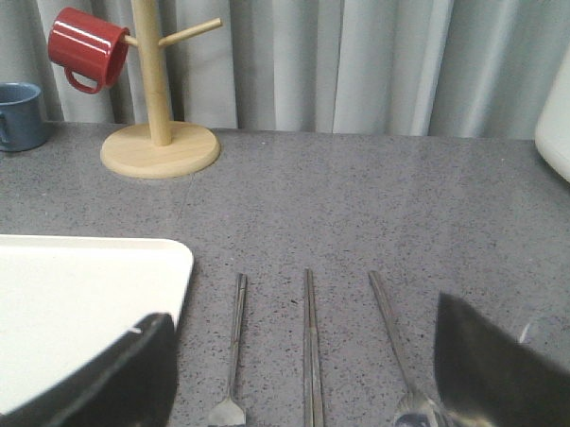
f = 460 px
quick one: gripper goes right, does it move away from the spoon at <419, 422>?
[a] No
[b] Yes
a
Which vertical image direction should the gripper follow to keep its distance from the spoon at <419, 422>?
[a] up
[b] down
a
